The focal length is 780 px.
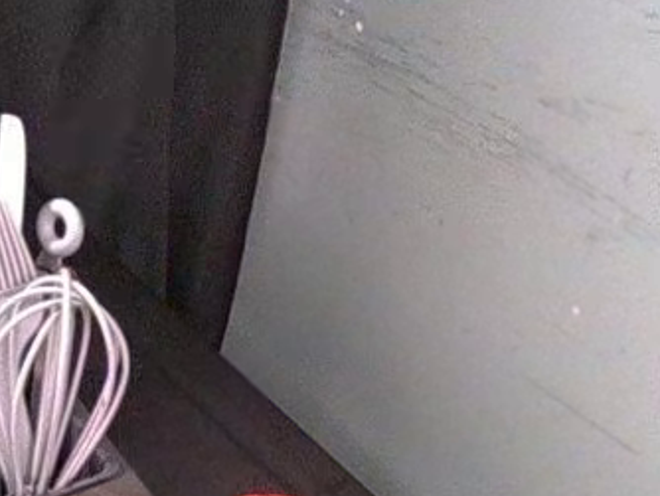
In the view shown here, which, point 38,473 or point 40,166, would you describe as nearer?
point 38,473

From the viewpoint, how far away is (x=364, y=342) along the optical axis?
3.014 ft

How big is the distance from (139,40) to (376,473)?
1.899ft

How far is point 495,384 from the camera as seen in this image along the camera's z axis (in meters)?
0.806

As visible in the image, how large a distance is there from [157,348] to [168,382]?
36 mm

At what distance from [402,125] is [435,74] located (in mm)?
65

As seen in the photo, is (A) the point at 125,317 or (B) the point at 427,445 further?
(B) the point at 427,445

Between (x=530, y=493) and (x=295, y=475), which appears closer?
(x=295, y=475)

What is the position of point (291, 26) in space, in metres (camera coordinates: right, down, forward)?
(-0.044, -0.241, 0.878)

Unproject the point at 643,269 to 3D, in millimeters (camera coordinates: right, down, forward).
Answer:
(262, 20, 677)

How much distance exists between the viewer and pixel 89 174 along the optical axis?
0.911 m

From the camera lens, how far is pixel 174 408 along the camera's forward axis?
1.857 feet

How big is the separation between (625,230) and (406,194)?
22.8 cm

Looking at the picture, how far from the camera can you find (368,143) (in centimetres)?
84.6

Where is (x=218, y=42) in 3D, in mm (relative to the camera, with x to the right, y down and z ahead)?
(-123, -222, 862)

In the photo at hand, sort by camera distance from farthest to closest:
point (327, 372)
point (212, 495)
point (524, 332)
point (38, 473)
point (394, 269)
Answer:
point (327, 372)
point (394, 269)
point (524, 332)
point (212, 495)
point (38, 473)

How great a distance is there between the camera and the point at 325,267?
935mm

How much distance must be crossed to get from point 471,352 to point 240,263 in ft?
1.164

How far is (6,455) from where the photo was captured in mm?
255

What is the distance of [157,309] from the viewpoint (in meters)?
0.640

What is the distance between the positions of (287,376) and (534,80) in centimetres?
51.0

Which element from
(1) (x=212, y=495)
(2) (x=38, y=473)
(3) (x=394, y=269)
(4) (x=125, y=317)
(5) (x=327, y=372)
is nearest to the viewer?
(2) (x=38, y=473)

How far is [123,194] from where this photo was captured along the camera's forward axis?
0.943m
